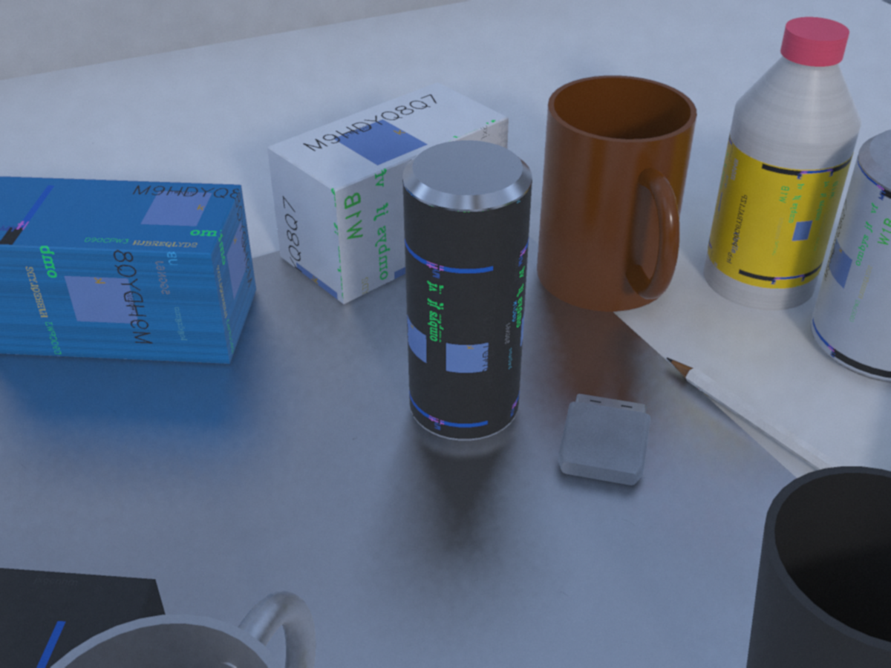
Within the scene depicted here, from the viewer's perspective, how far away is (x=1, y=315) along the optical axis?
0.516 m

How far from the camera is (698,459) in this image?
47.3cm

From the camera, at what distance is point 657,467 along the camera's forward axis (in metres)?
0.469

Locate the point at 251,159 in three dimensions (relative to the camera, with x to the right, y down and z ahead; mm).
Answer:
(-133, -119, 699)

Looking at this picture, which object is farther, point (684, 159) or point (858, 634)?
point (684, 159)

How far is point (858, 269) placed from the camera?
19.41 inches

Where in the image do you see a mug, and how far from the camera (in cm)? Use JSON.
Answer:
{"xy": [613, 191], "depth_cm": 51.3}

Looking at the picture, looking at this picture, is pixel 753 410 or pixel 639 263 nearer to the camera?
pixel 753 410

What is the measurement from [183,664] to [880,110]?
2.163 feet

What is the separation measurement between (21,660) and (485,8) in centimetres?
70.9

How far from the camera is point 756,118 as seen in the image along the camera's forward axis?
512mm

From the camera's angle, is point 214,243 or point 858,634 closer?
point 858,634

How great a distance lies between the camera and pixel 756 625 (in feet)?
1.068

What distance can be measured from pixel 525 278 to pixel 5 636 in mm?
245

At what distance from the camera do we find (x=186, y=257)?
0.485 metres

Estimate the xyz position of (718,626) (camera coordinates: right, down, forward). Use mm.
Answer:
(107, 115, 402)

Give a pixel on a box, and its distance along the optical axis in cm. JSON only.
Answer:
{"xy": [362, 185], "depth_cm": 53.1}

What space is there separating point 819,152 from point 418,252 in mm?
219

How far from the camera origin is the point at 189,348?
521 millimetres
